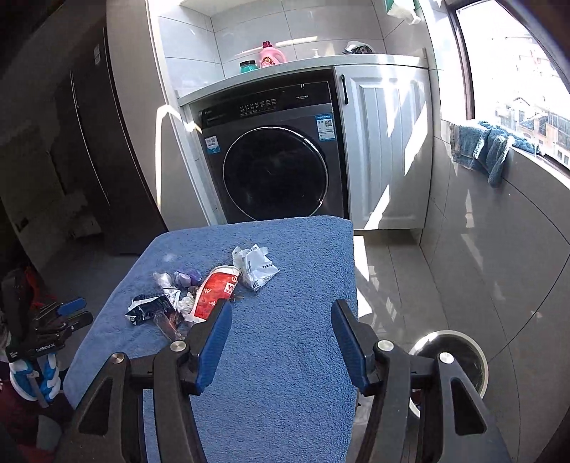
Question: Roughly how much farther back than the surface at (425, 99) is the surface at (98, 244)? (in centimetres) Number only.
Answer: 147.8

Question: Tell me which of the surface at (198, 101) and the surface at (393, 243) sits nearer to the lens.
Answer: surface at (198, 101)

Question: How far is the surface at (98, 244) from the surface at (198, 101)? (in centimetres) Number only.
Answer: 239.9

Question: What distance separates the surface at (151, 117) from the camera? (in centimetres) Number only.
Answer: 76.2

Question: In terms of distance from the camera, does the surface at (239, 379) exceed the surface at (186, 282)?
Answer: nope

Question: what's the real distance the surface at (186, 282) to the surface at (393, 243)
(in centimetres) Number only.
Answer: 107.2

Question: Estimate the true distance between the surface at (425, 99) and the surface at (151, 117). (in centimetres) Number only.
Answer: 121.2

